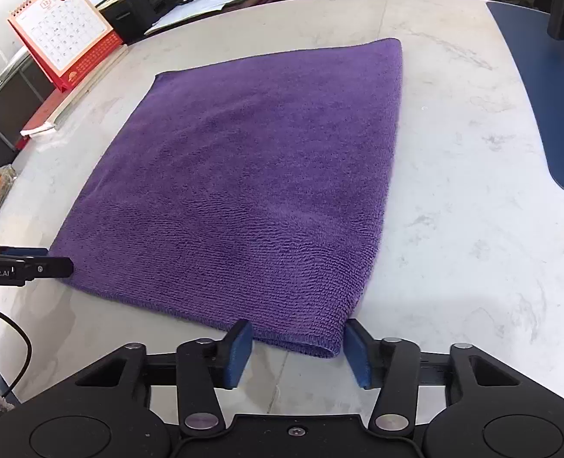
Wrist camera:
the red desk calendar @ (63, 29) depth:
448 millimetres
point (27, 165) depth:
473 millimetres
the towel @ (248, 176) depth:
236 millimetres
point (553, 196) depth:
157 millimetres
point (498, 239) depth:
158 millimetres
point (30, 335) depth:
237 millimetres
